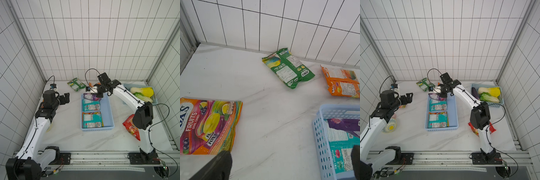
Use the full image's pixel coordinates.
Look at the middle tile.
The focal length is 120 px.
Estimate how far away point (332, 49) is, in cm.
50.4
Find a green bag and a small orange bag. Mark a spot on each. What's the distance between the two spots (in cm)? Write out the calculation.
Green bag: at (288, 67), depth ≈ 45.6 cm
Small orange bag: at (343, 83), depth ≈ 46.3 cm
Offset across the image ≈ 22.1 cm
Depth offset = 46.3 − 45.6 = 0.7 cm
Straight-line distance = √(offset across the image² + depth offset²) = √(22.1² + 0.7²) = 22.1 cm
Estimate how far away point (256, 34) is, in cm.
46.4
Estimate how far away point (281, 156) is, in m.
0.309
